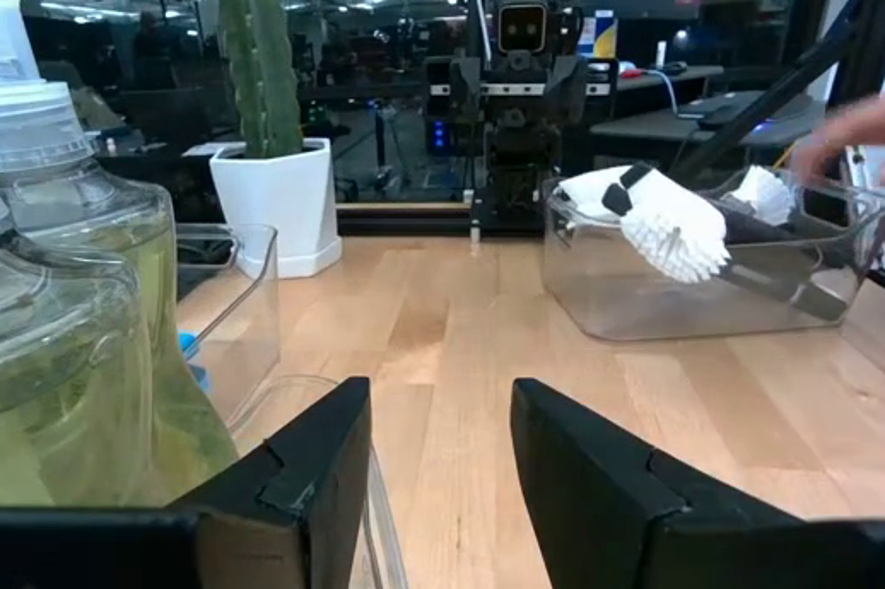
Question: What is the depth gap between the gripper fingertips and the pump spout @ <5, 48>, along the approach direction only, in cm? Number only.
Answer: 5.9

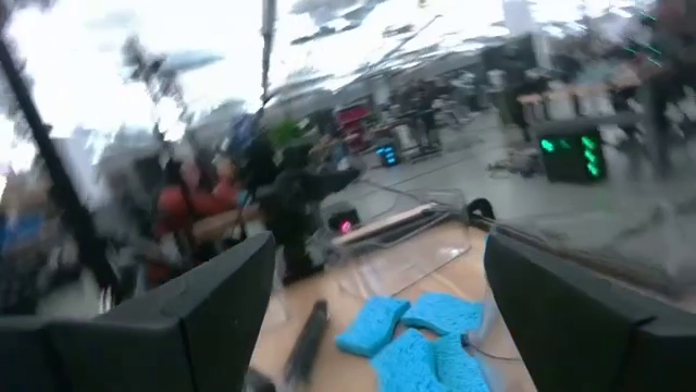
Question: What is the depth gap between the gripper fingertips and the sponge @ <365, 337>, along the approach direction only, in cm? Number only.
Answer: 26.5

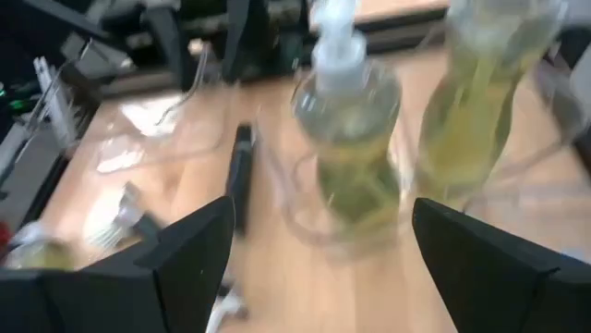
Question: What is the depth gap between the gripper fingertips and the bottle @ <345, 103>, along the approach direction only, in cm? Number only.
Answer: 9.0

